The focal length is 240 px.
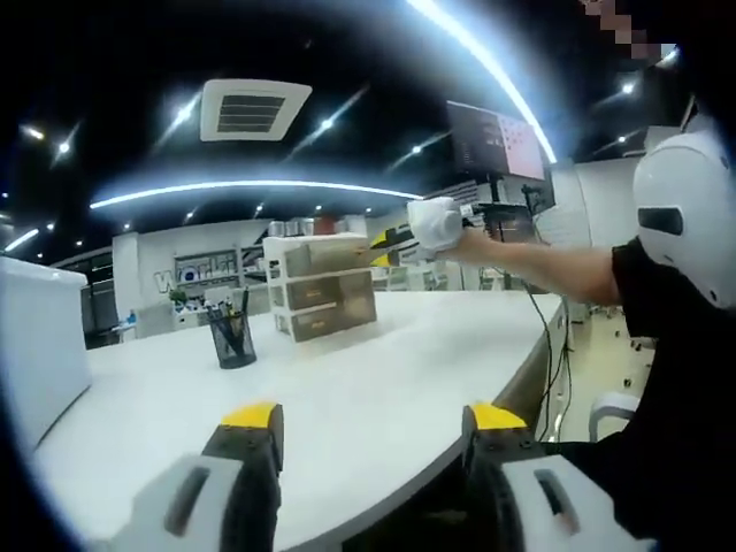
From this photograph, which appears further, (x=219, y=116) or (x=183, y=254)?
(x=183, y=254)

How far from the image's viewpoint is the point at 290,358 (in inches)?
16.64

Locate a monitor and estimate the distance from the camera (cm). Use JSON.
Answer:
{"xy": [496, 142], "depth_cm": 85.6}

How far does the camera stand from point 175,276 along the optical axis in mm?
3863

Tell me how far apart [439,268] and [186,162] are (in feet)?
16.28

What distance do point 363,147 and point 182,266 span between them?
432.3cm

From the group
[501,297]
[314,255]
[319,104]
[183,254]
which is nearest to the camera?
[314,255]

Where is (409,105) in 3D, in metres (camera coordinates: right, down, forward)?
(0.463, -2.314, 2.343)

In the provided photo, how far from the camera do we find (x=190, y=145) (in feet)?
6.53

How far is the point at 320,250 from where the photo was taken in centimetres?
52.2

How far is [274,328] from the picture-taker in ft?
2.38

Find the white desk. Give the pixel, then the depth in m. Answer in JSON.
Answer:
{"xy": [378, 357], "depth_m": 0.381}

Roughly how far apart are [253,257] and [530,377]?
216.95 inches

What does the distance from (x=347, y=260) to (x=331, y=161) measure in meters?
3.68

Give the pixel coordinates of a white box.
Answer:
(40, 351)

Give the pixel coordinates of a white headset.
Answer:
[688,219]

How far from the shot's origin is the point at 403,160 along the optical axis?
3.91 m

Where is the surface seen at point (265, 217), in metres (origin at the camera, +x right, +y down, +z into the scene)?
(-2.596, -1.764, 5.257)

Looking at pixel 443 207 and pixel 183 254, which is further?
pixel 183 254

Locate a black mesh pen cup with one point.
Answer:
[234, 342]

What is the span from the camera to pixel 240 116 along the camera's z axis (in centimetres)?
154.2

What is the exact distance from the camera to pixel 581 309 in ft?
6.35
